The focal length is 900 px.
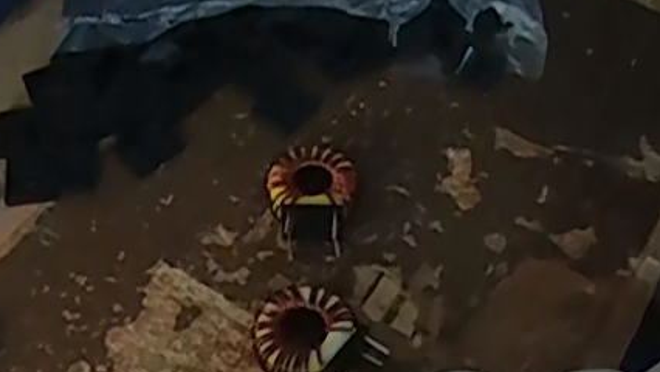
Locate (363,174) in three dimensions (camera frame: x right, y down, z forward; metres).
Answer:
(0.019, -0.007, 0.505)

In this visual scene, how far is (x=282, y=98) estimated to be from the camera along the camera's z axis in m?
0.533

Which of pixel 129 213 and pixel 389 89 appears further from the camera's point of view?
pixel 389 89

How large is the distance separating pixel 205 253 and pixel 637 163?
0.249 metres

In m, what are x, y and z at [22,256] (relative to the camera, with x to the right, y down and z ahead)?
(-0.165, 0.038, 0.478)

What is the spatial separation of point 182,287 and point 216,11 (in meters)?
0.163

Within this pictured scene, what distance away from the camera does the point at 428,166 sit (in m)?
0.509

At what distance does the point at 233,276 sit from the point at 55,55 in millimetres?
185

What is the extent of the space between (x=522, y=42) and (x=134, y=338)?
28.3 cm

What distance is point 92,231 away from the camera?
48.6cm

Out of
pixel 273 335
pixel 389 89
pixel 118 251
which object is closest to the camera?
pixel 273 335

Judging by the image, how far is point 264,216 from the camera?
48.9cm

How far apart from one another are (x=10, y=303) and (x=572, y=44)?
37.2 cm

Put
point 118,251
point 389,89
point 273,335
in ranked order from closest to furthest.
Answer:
point 273,335 < point 118,251 < point 389,89

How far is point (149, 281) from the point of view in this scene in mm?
469

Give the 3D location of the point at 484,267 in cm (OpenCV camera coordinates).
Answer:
(8.2, 4.3, 47.9)

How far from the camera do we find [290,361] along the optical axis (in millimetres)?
422

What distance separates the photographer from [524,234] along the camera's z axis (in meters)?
0.488

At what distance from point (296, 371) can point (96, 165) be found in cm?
17.4

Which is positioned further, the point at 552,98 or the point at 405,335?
the point at 552,98

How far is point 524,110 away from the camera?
1.782ft

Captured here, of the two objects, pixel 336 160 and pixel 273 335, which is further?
pixel 336 160

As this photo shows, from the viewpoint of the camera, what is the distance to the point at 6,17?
22.43 inches
